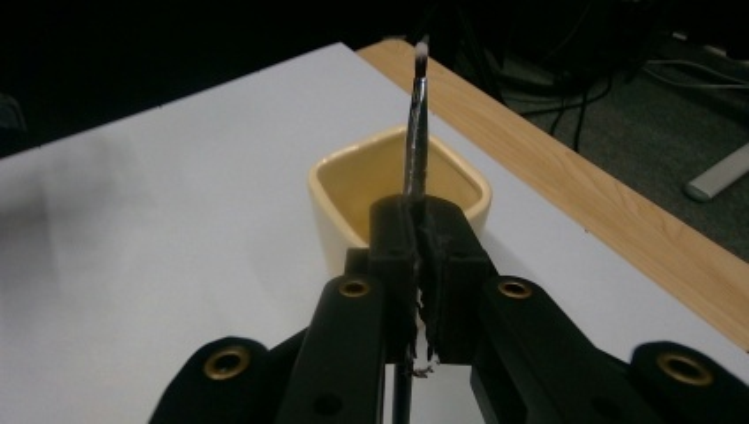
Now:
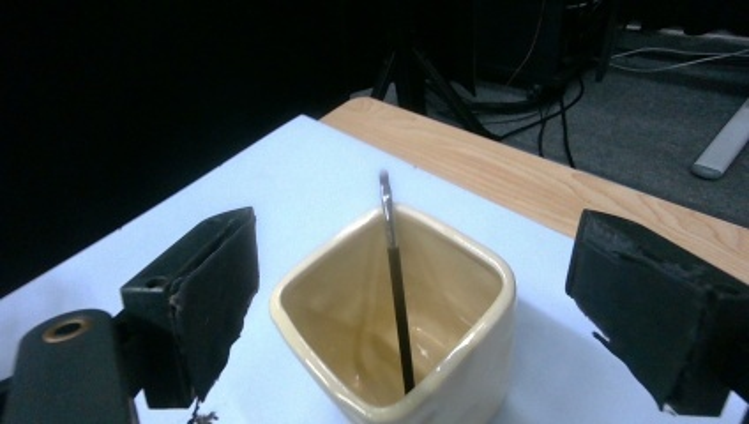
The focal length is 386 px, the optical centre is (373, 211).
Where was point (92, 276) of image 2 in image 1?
[133, 142]
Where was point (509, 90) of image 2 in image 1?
[538, 71]
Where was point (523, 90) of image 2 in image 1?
[552, 75]
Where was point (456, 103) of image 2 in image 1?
[484, 70]
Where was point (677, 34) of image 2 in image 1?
[719, 54]
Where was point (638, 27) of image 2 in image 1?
[684, 37]
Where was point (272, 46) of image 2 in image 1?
out of view
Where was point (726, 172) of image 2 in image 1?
[714, 198]
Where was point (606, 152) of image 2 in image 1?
[612, 154]
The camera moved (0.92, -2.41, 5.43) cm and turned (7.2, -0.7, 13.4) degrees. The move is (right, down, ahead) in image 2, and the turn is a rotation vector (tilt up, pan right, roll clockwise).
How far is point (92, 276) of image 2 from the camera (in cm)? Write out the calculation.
In image 1: (133, 142)
Lens distortion: small
Corrected for the turn = (133, 142) rotated by (-7.2, 0.7, -13.4) degrees = (137, 247)
Shift in x = 137 - 92 = 45 px
Pixels from centre = 137 - 373 = -236 px
Depth = (focal length × move right - pixels from centre × move ahead) / shift = (386 × 0.92 - (-236) × 5.43) / 45 = (355.12 - (-1281.48)) / 45 = 1636.6 / 45 = 36.4 cm
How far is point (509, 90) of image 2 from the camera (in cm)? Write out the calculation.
In image 1: (538, 71)
Lens distortion: small
Corrected for the turn = (538, 71) rotated by (-7.2, 0.7, -13.4) degrees = (506, 90)
Shift in x = 506 - 509 = -3 px, too small to triangulate
Depth by eye ≈ 158.4 cm
